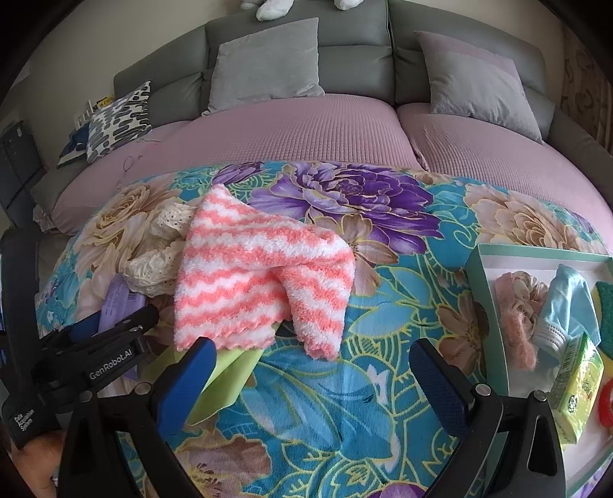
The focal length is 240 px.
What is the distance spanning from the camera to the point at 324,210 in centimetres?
23.1

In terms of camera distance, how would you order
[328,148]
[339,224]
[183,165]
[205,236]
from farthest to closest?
[183,165]
[328,148]
[339,224]
[205,236]

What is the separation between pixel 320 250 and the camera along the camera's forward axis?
14.5 centimetres

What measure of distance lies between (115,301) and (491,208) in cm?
41.5

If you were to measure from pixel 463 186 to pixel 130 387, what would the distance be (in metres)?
0.421

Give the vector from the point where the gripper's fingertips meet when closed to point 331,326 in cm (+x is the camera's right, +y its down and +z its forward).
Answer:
(1.2, -0.2, 1.5)

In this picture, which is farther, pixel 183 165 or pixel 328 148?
pixel 183 165

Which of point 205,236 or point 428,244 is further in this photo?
point 428,244

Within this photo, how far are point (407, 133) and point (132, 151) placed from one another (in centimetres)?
88.0

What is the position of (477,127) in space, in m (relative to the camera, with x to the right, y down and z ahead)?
(0.413, -0.353, 0.391)

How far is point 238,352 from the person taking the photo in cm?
13.8

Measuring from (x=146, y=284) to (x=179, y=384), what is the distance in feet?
0.414

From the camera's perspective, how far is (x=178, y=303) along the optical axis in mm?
143

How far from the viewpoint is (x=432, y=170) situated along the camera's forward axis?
1.104ft

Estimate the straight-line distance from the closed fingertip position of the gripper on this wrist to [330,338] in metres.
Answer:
0.017

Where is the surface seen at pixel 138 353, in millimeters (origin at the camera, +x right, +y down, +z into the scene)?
(-113, 54, 117)

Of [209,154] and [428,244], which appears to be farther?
[209,154]

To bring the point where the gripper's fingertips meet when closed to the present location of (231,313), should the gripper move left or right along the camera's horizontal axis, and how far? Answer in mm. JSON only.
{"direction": "left", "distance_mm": 54}

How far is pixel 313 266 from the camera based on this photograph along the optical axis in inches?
6.14

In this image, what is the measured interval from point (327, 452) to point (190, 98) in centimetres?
119.0

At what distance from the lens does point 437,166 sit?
13.21 inches

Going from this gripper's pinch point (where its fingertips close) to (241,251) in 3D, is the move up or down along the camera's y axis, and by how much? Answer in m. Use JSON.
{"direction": "up", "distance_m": 0.048}

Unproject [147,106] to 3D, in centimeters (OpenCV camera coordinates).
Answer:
(-78.5, -78.9, 71.6)

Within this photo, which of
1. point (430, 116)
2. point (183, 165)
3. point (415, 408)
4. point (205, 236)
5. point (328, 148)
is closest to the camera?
point (415, 408)

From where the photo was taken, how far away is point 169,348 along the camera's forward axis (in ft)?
0.488

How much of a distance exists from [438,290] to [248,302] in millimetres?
142

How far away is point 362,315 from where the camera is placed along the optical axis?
0.162 metres
